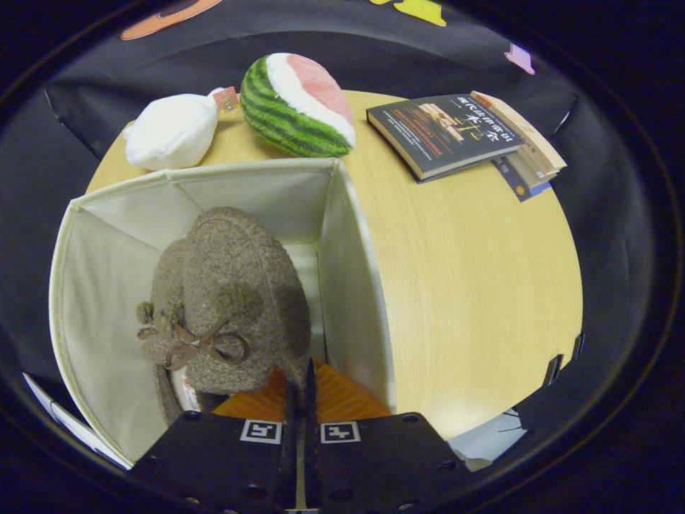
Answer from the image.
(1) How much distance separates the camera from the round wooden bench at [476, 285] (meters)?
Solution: I'd say 0.297m.
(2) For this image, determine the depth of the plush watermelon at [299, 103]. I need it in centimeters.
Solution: Somewhere near 20.3cm.
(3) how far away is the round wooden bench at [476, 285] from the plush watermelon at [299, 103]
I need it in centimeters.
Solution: Around 36.0cm, point to point.
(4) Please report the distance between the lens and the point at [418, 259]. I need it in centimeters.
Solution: It's 29.2cm away.
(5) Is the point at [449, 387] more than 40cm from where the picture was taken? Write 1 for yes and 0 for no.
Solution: 0
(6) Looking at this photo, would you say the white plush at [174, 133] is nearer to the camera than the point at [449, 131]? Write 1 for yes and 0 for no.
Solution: 1
